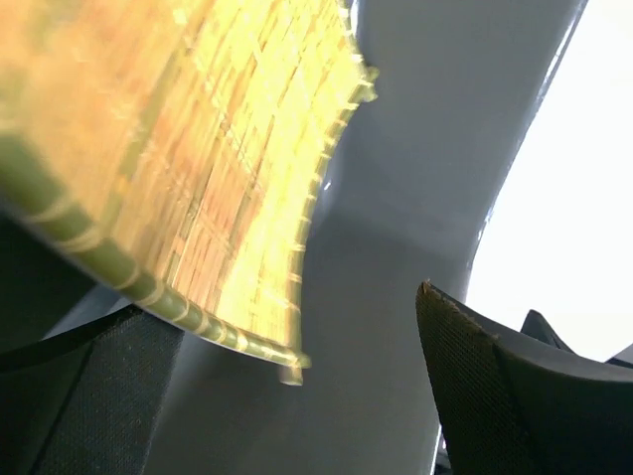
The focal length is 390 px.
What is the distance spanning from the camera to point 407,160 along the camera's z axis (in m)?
0.32

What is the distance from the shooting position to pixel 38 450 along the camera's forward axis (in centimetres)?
6.9

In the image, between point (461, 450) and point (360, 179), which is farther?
point (360, 179)

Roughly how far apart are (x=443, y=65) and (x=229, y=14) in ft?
0.60

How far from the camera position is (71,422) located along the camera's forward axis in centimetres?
7.7

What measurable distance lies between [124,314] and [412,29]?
252mm

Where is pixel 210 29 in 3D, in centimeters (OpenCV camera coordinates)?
(-3.5, -6.9, 12.8)

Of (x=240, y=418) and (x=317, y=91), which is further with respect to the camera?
(x=317, y=91)

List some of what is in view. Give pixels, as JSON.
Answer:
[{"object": "mat", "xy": [187, 148]}]

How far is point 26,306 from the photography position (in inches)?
4.52

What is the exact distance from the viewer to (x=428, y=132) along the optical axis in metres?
0.30

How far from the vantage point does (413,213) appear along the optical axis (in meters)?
0.33

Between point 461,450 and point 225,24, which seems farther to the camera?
point 225,24

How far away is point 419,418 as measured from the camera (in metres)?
0.22

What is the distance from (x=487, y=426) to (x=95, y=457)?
8.7 centimetres

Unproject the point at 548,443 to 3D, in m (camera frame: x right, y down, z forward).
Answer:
(0.038, 0.034, 0.063)

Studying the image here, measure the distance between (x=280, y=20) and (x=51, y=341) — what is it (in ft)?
0.49

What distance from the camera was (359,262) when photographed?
30.7 cm
